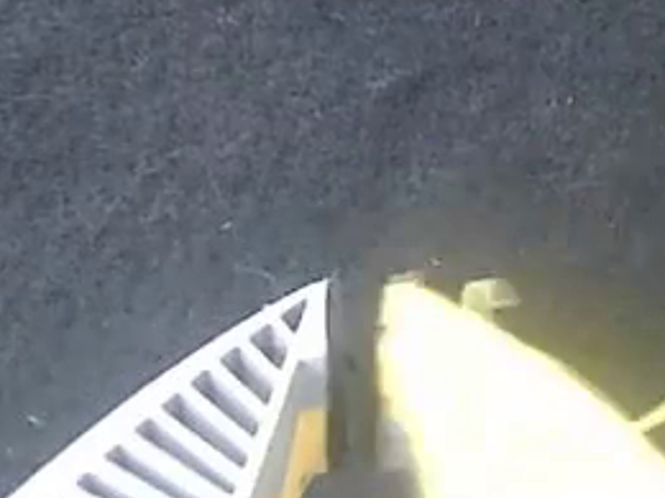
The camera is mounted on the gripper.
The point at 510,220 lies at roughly 167 millimeters from the camera.
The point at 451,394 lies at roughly 114 millimeters from the camera.
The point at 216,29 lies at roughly 179 millimeters from the camera.
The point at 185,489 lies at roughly 101 millimeters from the camera.
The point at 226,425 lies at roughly 109 millimeters from the camera.
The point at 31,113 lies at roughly 178 millimeters from the camera.
